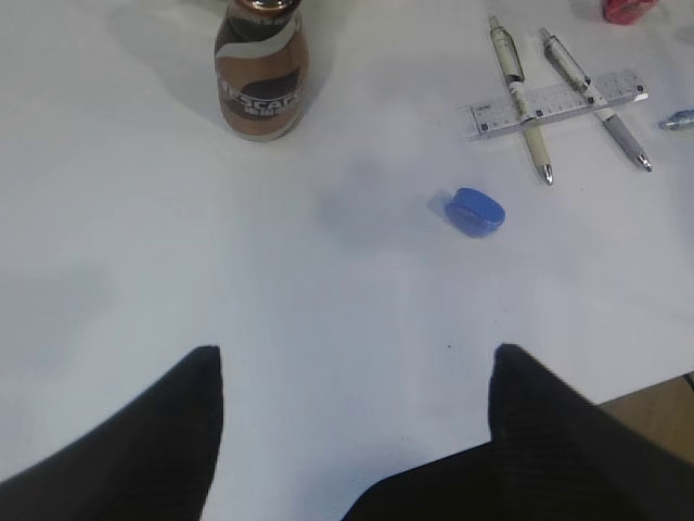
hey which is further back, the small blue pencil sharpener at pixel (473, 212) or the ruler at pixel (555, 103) The ruler.
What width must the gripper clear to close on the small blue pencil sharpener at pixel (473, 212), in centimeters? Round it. About 4 cm.
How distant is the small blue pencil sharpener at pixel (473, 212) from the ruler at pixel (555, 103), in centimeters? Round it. About 14 cm.
